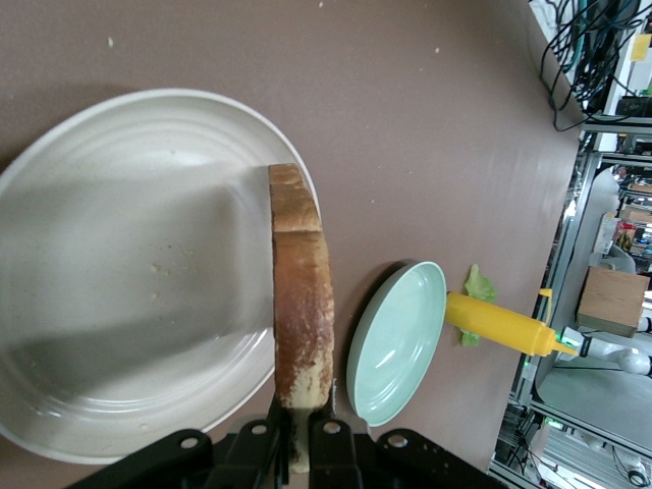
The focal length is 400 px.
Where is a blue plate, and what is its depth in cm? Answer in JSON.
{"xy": [399, 328], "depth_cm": 49.1}
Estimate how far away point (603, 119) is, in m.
1.149
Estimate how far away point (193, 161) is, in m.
0.216
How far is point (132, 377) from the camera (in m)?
0.214
